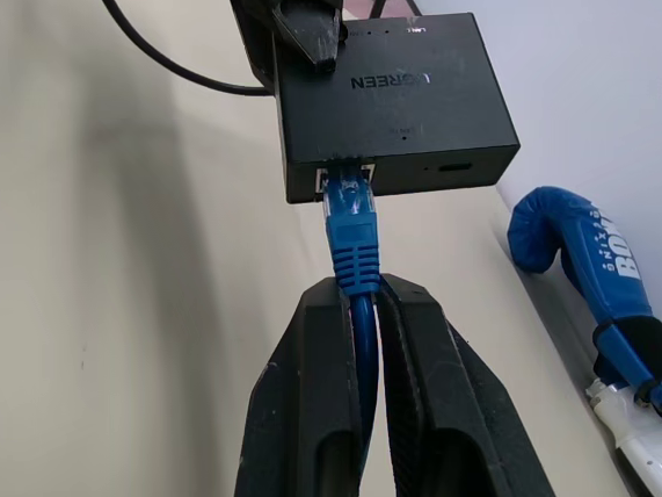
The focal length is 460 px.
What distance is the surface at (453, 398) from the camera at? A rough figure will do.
The z-distance from the camera to the surface at (453, 398) is 62 mm.
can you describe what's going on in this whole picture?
black gripper fingers at the bottom are around a blue ethernet cable that's plugged into a black ugreen box, and another black gripper or clamp is at the box's top left. there's a pale surface below, and on the right a small blue boxing glove is attached to something white.
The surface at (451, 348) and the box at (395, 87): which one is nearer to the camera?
Looking at the surface at (451, 348) and the box at (395, 87), what sits nearer the lens is the surface at (451, 348).
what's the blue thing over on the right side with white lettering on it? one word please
glove
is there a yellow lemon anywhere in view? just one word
no
